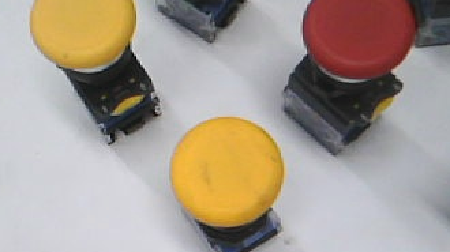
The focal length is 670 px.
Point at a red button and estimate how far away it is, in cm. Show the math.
Pixel: (357, 22)
Endpoints: (303, 28), (415, 28)
Size in pixels = 415 - 303 = 112 px
Real size ~ 3.8 cm
Depth = focal length * real size / size in pixels = 670 * 3.8 / 112 = 22.7 cm
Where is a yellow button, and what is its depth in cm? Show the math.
Pixel: (228, 165)
Endpoints: (188, 211), (267, 132)
Size in pixels = sqrt((267 - 188)**2 + (211 - 132)**2) = 112 px
Real size ~ 3.7 cm
Depth = focal length * real size / size in pixels = 670 * 3.7 / 112 = 22.1 cm
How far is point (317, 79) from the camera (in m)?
0.253
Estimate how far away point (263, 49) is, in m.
0.312
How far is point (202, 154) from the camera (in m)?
0.221
